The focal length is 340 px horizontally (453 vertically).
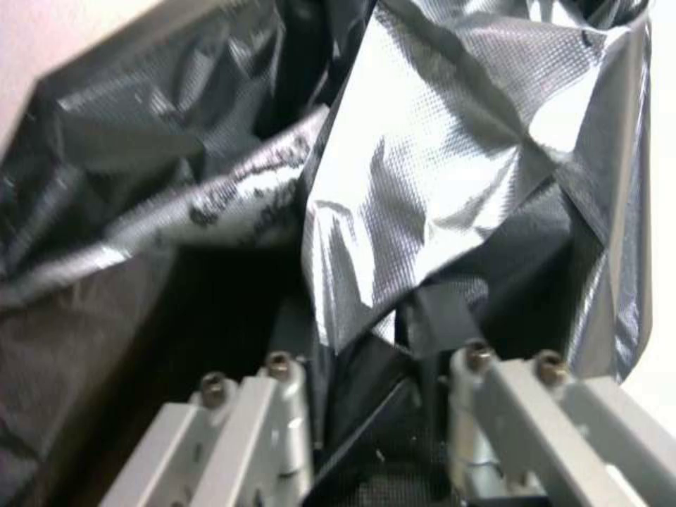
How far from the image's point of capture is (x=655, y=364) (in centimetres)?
19.0

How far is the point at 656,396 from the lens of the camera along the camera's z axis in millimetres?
192
